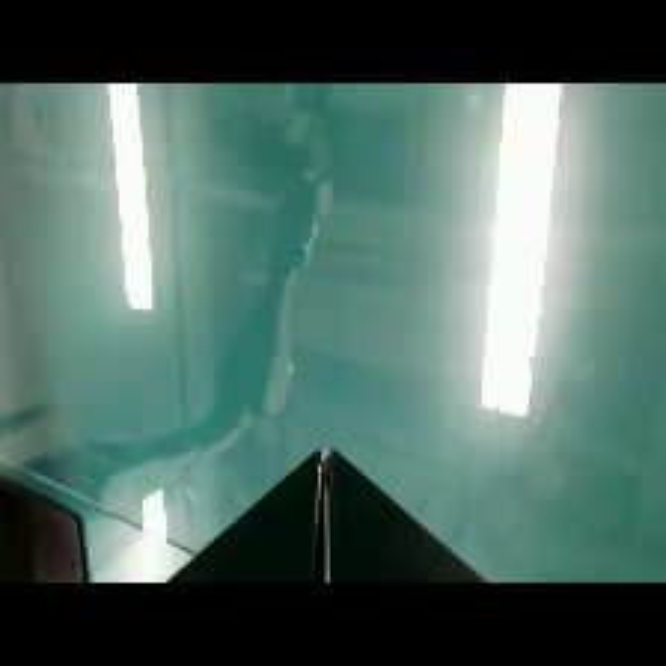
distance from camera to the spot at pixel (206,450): 50.4 cm
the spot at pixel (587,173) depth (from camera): 30.3 cm
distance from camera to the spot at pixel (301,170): 38.8 cm
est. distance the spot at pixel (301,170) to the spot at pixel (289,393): 13.9 cm
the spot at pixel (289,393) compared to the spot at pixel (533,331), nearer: the spot at pixel (533,331)
